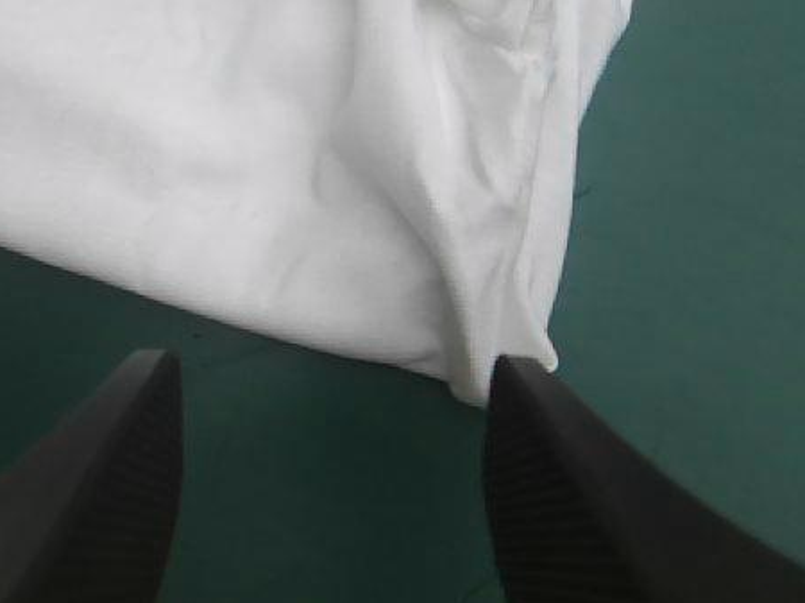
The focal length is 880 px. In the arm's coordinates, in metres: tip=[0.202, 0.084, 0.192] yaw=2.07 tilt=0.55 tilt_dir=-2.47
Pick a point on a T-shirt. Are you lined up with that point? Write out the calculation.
T-shirt: at (24, 65)
Going straight down, the gripper lands at: (370, 383)
Offset right in the image ≈ -0.095 m
Offset up in the image ≈ 0.083 m
Image right, in the arm's axes = (cos(yaw), sin(yaw)) = (cos(2.07), sin(2.07)) = (-0.479, 0.878)
Image up, in the arm's axes = (-sin(yaw), cos(yaw)) = (-0.878, -0.479)
Move = offset right × image right + offset up × image up = -0.095 × (-0.479, 0.878) + 0.083 × (-0.878, -0.479) = (-0.027, -0.123) m
Goal = tip + move = (0.202, 0.084) + (-0.027, -0.123) = (0.175, -0.039) m
Distance to move = √((-0.027)² + (-0.123)²) = 0.126 m
Lined up (within 0.02 m)? 0.126 ≥ 0.02, so no
